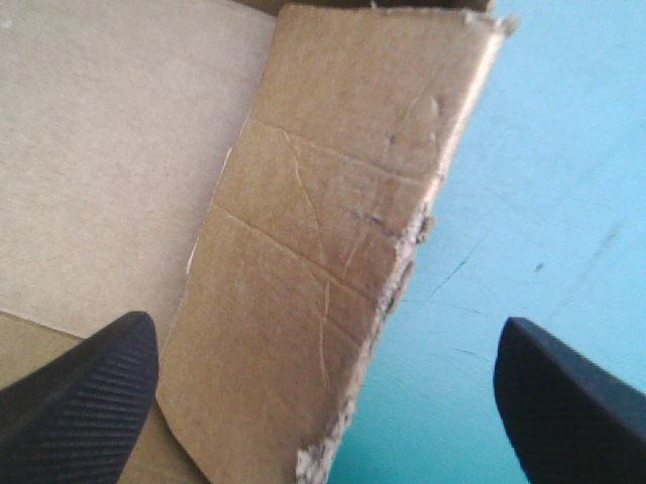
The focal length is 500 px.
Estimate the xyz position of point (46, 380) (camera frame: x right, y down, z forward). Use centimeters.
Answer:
(-4.7, 2.8, 8.6)

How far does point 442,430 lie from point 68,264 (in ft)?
0.675

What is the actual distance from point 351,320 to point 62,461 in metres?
0.082

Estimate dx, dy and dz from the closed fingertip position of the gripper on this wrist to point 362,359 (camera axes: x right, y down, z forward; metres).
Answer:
(0.010, 0.008, 0.018)

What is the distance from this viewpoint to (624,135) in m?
0.247

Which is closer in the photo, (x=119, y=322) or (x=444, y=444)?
(x=119, y=322)

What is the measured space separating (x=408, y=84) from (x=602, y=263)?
0.167 m

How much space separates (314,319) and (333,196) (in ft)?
0.132

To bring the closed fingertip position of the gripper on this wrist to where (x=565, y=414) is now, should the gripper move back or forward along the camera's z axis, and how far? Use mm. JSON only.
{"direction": "back", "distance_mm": 30}

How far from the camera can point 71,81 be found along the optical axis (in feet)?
0.771

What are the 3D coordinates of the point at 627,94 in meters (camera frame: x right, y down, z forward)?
(0.148, -0.060, 0.244)

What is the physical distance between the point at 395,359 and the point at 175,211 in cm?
13.4

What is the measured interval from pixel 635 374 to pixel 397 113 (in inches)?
8.28

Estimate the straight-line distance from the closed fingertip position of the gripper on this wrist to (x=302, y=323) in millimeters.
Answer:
38

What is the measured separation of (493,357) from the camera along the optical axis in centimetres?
25.9

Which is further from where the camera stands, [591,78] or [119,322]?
[591,78]

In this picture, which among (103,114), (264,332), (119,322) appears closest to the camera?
(119,322)

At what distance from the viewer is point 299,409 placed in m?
0.152

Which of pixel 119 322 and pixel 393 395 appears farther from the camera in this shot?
pixel 393 395

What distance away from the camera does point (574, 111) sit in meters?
0.246

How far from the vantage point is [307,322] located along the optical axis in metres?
0.158

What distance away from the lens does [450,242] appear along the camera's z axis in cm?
25.4

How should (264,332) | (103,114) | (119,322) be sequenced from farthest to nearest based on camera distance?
1. (103,114)
2. (264,332)
3. (119,322)

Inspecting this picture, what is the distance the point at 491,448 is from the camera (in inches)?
10.35

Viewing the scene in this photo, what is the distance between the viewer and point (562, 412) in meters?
0.093

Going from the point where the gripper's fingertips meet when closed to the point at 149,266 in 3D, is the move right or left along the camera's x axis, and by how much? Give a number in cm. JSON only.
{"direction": "left", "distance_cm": 8.5}

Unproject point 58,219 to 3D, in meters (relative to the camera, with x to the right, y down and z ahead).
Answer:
(-0.126, 0.000, 0.240)
